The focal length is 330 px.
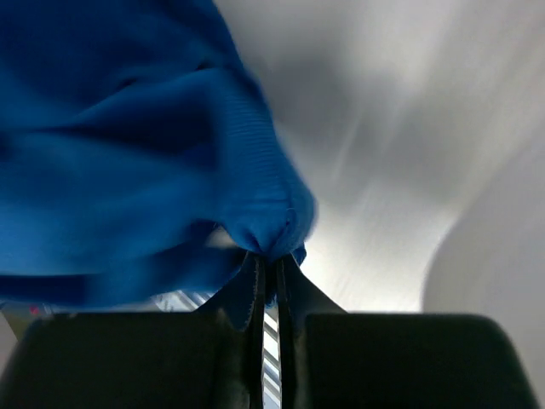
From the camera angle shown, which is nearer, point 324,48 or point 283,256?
point 283,256

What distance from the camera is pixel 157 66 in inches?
8.34

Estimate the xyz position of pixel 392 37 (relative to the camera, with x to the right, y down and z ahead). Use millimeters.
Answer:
(57, -83, 161)

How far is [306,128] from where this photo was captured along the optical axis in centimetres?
20.6

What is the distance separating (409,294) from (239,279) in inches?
5.33

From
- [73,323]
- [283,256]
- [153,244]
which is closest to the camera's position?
[73,323]

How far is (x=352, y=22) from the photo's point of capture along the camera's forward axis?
170 mm

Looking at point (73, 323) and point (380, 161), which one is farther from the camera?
point (380, 161)

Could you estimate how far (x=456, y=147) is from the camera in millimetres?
158

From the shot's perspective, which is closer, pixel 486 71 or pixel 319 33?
pixel 486 71

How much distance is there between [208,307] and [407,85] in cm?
14.4

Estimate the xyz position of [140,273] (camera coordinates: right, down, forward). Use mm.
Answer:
(-81, 40, 200)

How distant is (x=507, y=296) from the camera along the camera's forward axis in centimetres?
16.4

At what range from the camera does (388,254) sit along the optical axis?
19.8 centimetres

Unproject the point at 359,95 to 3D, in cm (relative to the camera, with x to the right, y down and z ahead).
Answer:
(4.5, -6.1, 17.9)

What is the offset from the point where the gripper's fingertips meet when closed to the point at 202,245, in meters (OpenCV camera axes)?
(-0.043, 0.003, 0.052)

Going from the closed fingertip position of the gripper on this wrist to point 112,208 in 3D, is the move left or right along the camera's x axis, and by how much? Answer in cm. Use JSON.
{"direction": "left", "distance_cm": 9.0}

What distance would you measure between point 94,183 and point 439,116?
0.184m

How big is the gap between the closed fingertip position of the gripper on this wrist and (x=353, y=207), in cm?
7.5

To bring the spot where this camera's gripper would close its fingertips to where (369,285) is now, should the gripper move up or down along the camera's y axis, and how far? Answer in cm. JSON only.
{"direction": "down", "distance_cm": 3.0}

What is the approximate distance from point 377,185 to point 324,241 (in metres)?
0.055

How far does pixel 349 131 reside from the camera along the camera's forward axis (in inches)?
7.46

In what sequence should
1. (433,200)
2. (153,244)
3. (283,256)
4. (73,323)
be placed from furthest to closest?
(153,244) → (433,200) → (283,256) → (73,323)

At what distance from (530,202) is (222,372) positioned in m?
0.163

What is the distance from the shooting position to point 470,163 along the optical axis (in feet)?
0.514

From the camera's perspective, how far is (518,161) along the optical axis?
0.476 feet
